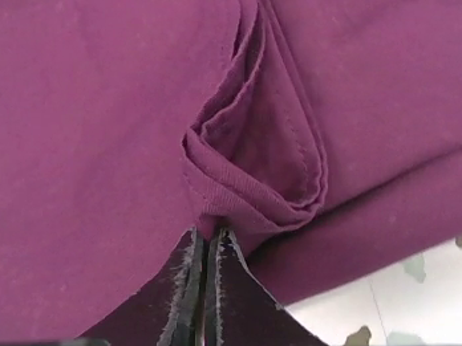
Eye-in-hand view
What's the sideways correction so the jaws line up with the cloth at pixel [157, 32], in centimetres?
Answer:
Left by 2.3 cm.
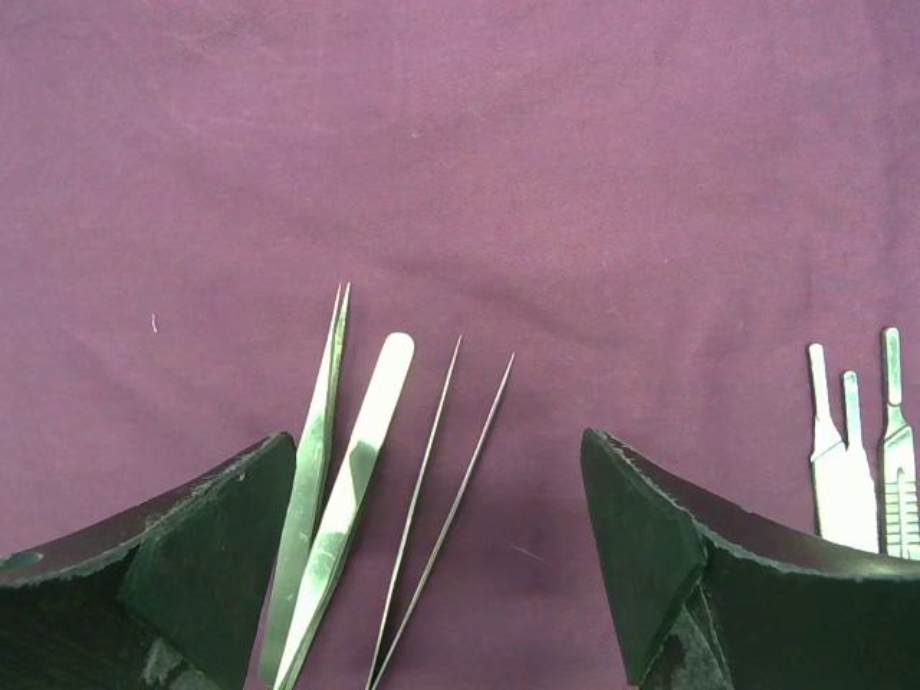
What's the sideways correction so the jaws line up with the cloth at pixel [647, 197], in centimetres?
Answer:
Right by 6.3 cm.
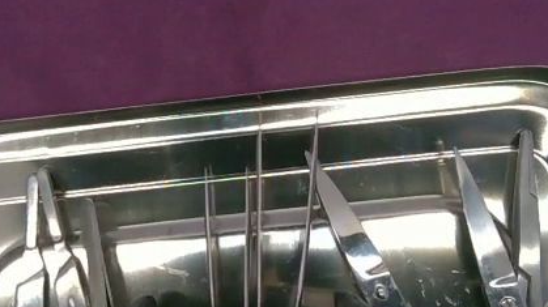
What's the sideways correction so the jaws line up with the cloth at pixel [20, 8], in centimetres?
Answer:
Left by 7.5 cm.
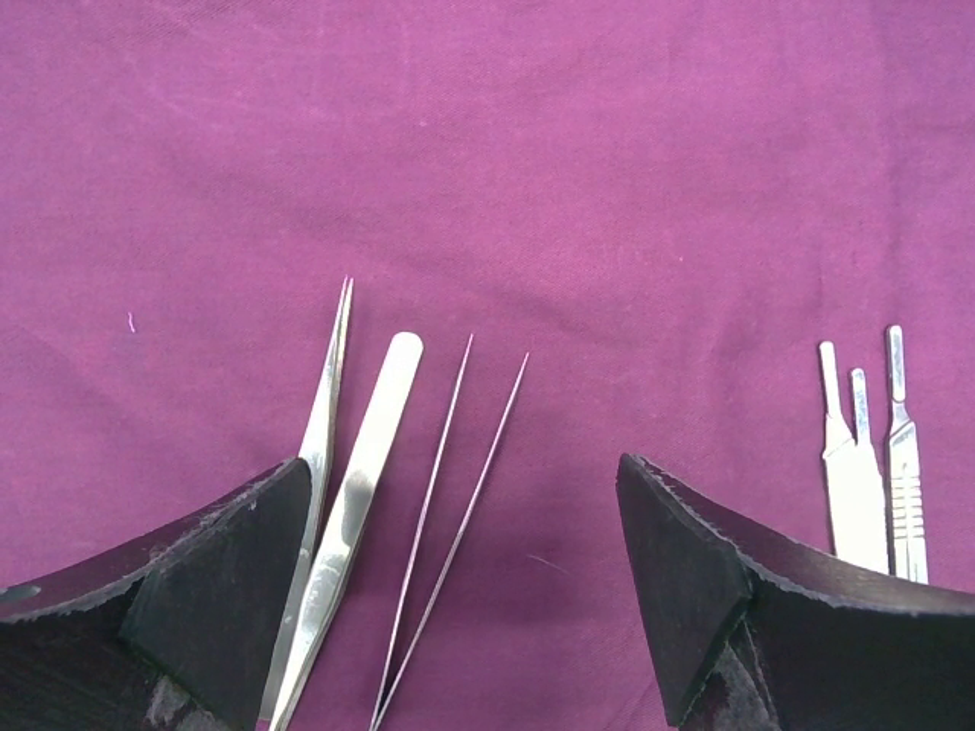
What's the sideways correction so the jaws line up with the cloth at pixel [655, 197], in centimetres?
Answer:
Right by 5.6 cm.
